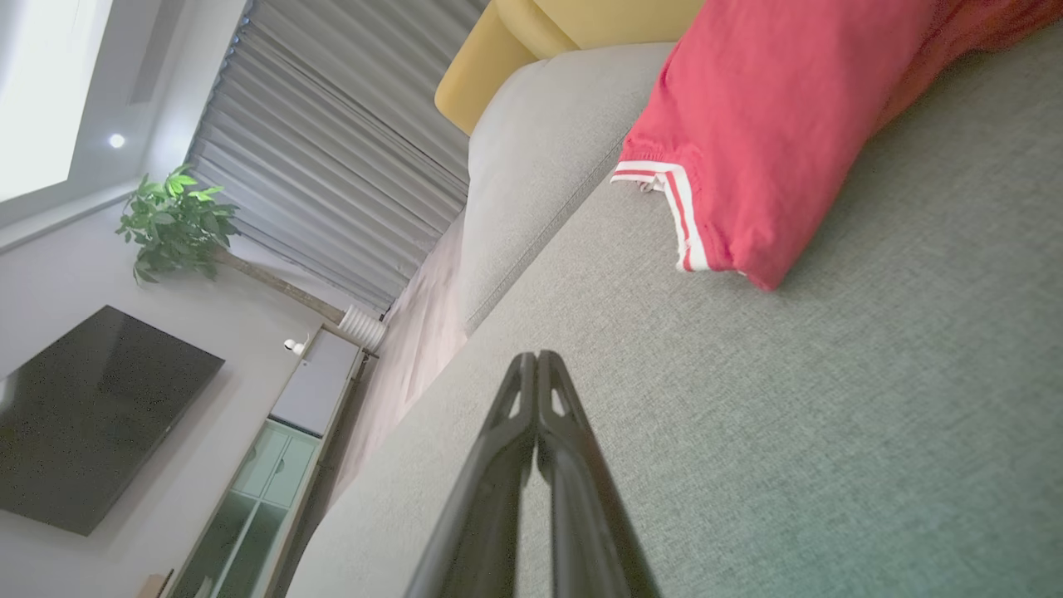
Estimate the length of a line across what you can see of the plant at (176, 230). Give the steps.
True size ≈ 67.4 cm
Edge pixels: (173, 171), (179, 268)
Apparent size = √((179 - 173)² + (268 - 171)²) = 97 px
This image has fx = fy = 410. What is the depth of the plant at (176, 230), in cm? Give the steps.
Distance from the camera = focal length · true size / apparent size = 410 · 67.4 / 97 = 284.9 cm
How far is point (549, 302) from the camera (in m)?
0.33
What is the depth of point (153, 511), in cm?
188.1
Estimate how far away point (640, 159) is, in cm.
27.8
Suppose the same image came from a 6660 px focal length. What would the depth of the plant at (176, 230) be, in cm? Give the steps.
Distance from the camera = focal length · true size / apparent size = 6660 · 67.4 / 97 = 4627.7 cm
